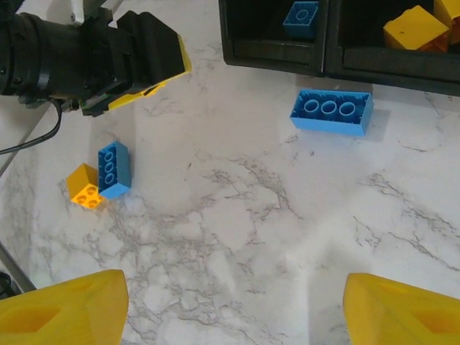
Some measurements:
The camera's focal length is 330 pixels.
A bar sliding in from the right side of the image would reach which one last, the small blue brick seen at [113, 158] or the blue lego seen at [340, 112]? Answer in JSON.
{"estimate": "the small blue brick"}

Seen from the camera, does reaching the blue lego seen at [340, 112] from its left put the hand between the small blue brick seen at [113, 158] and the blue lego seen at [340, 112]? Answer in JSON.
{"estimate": "yes"}

